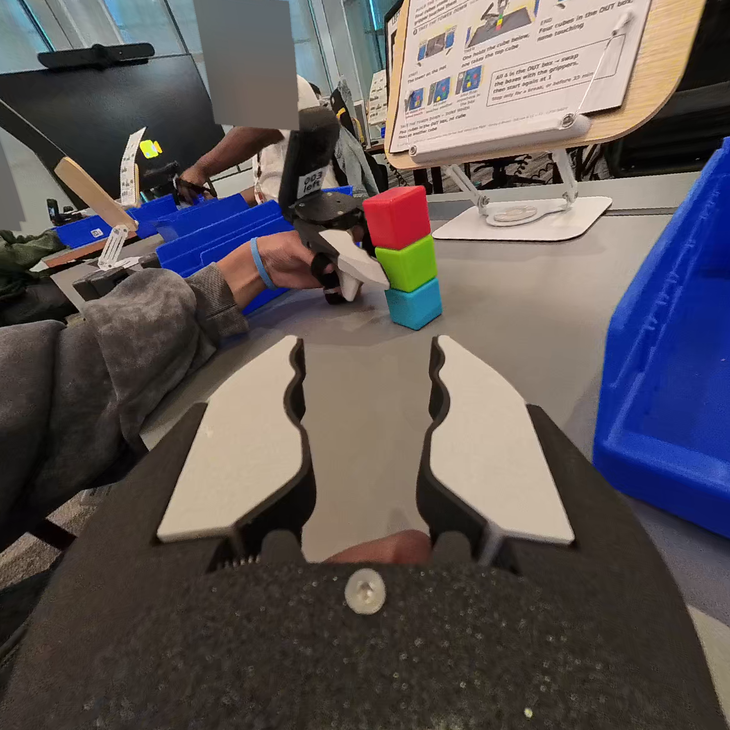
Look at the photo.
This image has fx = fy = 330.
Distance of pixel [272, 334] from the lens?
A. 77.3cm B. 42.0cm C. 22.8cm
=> B
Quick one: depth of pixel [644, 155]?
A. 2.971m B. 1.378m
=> B
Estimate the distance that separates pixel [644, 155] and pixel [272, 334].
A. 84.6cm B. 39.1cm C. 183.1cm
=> C
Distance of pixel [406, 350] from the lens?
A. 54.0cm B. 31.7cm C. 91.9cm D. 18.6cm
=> B
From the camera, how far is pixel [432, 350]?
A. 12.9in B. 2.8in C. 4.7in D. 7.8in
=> C
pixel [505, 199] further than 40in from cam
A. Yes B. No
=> B
